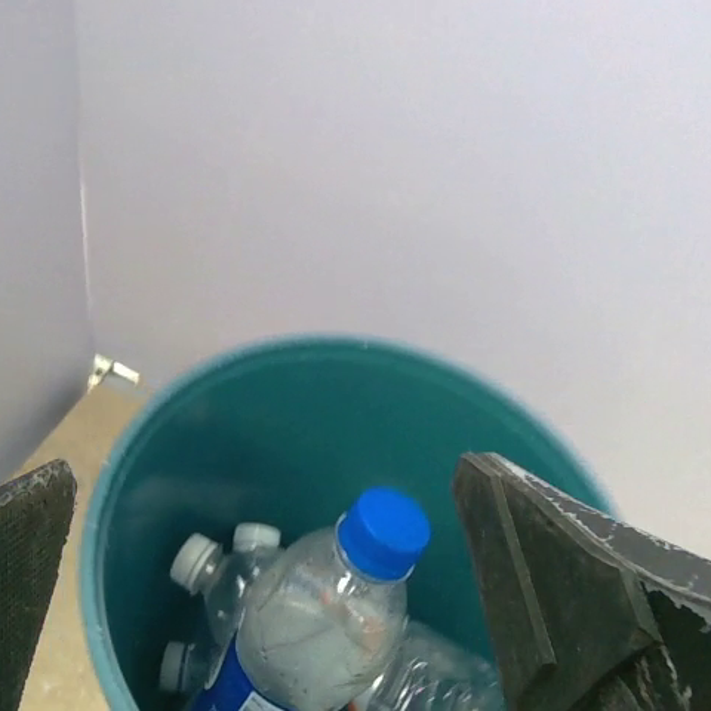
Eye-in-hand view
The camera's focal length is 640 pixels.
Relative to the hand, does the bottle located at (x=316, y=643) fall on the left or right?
right
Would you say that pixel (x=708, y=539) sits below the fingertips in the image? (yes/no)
yes
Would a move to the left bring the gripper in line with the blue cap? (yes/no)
no
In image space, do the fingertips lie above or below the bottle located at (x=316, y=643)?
above
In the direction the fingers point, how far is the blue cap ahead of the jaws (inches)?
1.0
